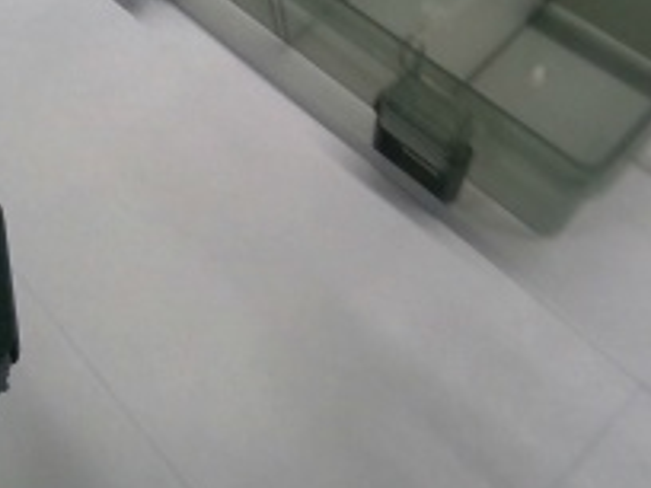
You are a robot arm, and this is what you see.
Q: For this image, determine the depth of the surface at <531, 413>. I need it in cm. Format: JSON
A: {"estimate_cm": 16.8}
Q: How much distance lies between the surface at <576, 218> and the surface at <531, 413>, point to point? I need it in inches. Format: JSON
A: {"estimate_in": 2.0}
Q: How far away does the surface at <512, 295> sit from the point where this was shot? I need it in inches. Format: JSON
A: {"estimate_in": 7.0}
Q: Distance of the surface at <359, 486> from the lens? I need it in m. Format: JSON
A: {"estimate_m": 0.164}
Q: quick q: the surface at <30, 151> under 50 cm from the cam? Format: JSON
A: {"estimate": true}
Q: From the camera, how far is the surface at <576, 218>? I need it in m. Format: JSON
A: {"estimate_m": 0.184}
